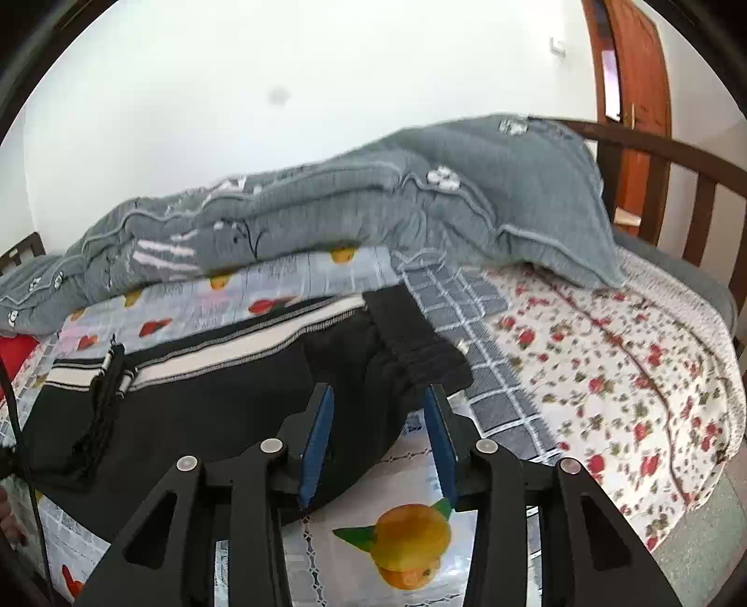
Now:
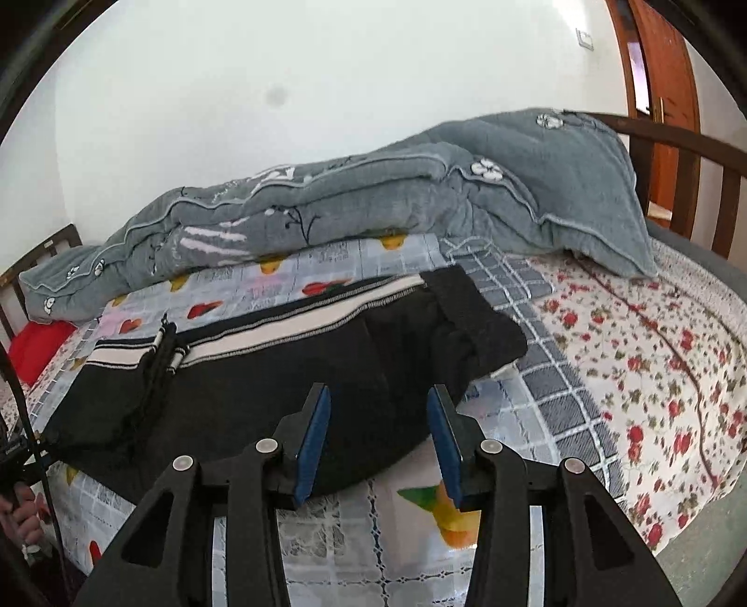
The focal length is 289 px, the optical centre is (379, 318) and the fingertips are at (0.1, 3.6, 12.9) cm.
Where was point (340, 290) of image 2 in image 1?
[282, 311]
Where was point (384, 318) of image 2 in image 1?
[323, 343]
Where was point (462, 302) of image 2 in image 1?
[402, 327]
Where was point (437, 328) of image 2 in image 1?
[375, 355]
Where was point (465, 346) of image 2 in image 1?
[403, 375]
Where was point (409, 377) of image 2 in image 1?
[345, 407]
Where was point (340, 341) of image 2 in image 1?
[279, 366]
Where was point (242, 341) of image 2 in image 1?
[186, 365]
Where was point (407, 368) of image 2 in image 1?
[344, 400]
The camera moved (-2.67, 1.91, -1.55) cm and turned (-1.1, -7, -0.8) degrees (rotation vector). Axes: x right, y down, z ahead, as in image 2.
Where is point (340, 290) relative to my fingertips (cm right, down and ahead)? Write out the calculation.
In image 1: (282, 311)
Lens distortion: too large to triangulate
Estimated depth: about 36.4 cm
Right of the camera = (x - centre x) * depth / focal length = (340 - 379) * 36.4 / 289 = -4.9 cm
Down from the camera = (y - centre y) * depth / focal length = (290 - 318) * 36.4 / 289 = -3.5 cm
From the fingertips = (right, down, depth) - fingertips = (-4.9, -3.5, 36.4) - (0.1, 3.6, 12.9) = (-5.0, -7.1, 23.5) cm
Would the fingertips close on that exact spot? no
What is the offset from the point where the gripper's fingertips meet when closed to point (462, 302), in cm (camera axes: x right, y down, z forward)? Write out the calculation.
In image 1: (402, 327)
Lens distortion: too large to triangulate
Estimated depth: about 28.2 cm
Right of the camera: about 8.4 cm
Down from the camera: about -1.6 cm
From the fingertips = (right, down, depth) - fingertips = (8.4, -1.6, 28.2) - (0.1, 3.6, 12.9) = (8.3, -5.2, 15.3) cm
Would the fingertips close on that exact spot? no
